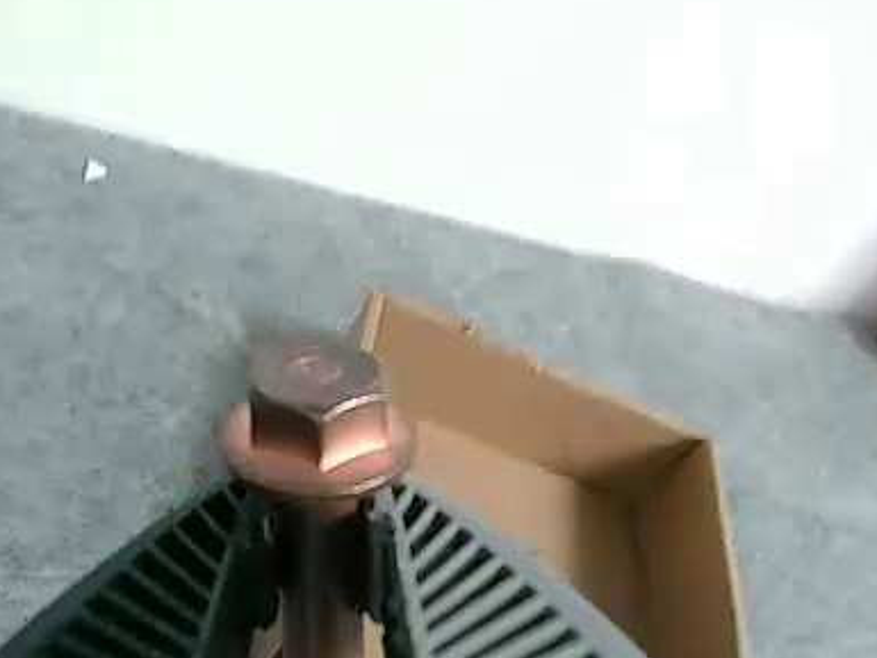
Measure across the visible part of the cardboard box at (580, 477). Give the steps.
Actual span ≈ 16.9 cm
Edges: (366, 300), (742, 611)
Span in the image = √((742 - 366)² + (611 - 300)²) = 488 px
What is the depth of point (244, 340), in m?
0.42
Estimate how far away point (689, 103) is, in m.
0.52
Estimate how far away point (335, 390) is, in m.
0.12
